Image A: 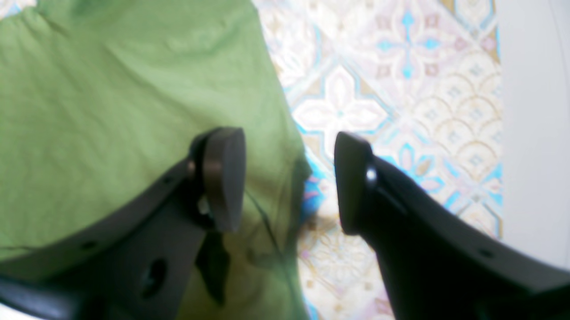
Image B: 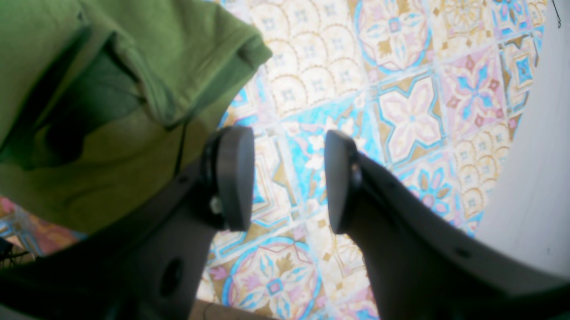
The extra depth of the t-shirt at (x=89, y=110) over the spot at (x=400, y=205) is 3.1 in.
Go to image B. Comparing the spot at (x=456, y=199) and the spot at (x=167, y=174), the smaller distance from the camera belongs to the spot at (x=167, y=174).
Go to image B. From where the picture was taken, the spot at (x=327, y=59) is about 8.2 in away.
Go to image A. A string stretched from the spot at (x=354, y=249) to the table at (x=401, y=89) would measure 6.1 in.
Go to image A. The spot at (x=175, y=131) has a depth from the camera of 9.1 in.
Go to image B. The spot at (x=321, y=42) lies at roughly 8.1 in from the camera.
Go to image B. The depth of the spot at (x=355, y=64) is 8.5 in.
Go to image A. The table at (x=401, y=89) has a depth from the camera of 8.9 in.
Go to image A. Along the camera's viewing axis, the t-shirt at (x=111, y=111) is 9.2 in out.
